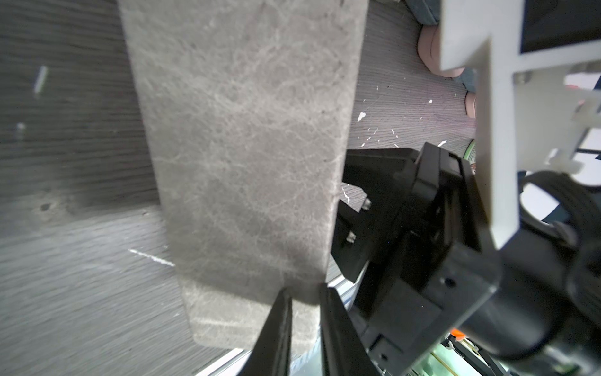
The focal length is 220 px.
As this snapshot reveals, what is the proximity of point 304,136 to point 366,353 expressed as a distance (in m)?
0.06

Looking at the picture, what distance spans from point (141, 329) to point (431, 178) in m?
0.18

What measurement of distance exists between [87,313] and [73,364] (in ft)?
0.10

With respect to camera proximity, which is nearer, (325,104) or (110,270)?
(325,104)

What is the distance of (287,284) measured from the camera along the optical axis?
0.09 metres

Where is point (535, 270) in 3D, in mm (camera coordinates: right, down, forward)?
(82, 27, 75)

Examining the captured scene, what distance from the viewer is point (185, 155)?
70 millimetres

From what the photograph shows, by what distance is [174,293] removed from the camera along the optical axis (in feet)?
0.45

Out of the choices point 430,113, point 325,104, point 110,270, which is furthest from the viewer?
point 430,113

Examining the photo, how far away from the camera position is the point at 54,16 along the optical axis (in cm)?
6.8

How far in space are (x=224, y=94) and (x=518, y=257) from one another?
11.2 centimetres

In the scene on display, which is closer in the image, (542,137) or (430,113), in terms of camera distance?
(542,137)

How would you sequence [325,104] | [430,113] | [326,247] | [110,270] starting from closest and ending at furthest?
1. [325,104]
2. [326,247]
3. [110,270]
4. [430,113]

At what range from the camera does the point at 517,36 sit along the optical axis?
0.193ft

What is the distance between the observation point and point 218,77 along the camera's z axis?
0.06 metres

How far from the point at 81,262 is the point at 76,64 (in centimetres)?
7.9

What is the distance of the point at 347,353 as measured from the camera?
65 millimetres

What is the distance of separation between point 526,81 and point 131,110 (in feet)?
0.47

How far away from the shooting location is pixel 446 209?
0.09 meters

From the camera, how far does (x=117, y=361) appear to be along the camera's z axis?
132 millimetres

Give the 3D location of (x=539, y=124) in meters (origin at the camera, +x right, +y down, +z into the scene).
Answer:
(0.080, -0.020, 0.070)

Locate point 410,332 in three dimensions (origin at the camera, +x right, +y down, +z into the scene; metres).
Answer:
(0.038, 0.046, 0.076)
